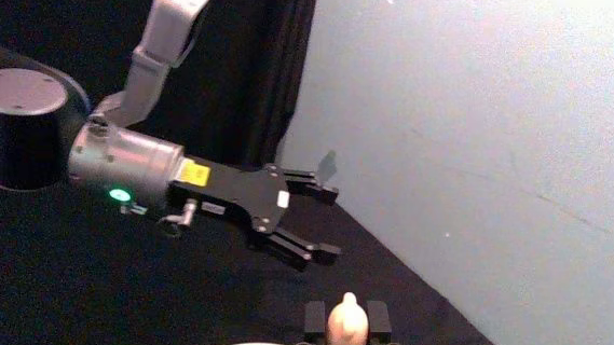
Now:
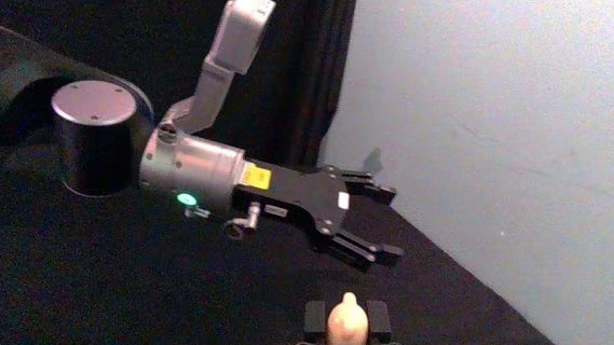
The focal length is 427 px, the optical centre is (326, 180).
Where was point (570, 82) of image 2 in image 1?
[510, 90]
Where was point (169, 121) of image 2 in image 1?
[101, 113]
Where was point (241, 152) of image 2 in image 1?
[178, 148]
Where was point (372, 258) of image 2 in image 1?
[308, 257]
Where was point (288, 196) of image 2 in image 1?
[226, 194]
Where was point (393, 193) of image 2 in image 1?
[335, 193]
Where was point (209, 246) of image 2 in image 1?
[151, 244]
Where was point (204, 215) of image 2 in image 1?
[141, 212]
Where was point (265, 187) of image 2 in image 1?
[203, 184]
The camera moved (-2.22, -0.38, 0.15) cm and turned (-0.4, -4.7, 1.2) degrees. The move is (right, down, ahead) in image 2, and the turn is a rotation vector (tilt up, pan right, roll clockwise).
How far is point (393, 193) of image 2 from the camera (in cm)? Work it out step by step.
Match in image 1: (335, 193)
Lens distortion: small
Corrected for the turn = (335, 193) rotated by (0.4, 4.7, -1.2) degrees = (370, 190)
Disparity in x = 370 - 393 = -23 px
Pixels from centre = 370 - 326 = 44 px
Depth = (focal length * move right - pixels from centre * move ahead) / disparity = (427 * (-2.22) - 44 * 0.15) / (-23) = (-947.94 - 6.6) / (-23) = -954.54 / (-23) = 41.5 cm
